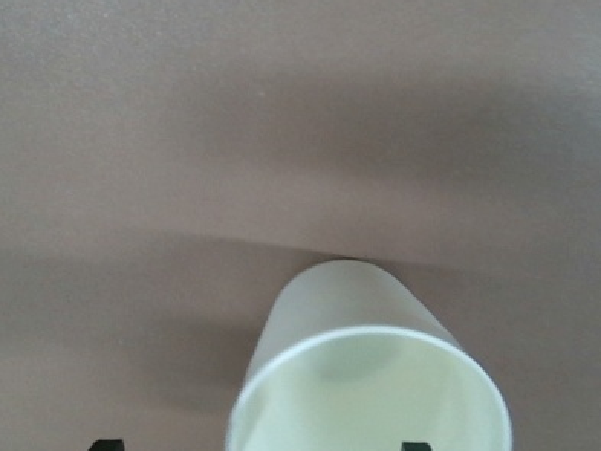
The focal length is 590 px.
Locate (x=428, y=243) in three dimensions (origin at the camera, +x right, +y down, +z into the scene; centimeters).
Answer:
(4.9, 0.7, 22.6)

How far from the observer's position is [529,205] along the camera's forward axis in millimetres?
223

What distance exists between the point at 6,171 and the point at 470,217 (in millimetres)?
172

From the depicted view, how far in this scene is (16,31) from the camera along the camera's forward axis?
203 mm

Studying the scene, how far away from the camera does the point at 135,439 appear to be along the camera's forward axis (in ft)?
0.813

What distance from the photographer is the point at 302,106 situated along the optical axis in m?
0.212

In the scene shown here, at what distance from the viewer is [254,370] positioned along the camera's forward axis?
6.24 inches

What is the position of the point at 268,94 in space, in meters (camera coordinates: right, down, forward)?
(-0.011, -0.046, 0.210)

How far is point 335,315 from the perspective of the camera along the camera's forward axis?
16.1cm

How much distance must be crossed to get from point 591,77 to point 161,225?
0.536 ft

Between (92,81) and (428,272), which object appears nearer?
(92,81)

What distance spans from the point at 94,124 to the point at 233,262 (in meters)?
0.070

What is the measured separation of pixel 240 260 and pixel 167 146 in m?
0.050

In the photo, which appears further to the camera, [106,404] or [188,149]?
[106,404]

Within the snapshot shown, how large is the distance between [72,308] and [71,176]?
5.2 cm

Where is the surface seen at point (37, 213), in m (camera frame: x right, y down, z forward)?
(-0.098, -0.004, 0.220)

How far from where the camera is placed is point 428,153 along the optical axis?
217mm

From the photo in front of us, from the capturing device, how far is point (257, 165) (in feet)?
0.711

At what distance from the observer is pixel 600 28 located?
207mm

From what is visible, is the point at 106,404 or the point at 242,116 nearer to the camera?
the point at 242,116
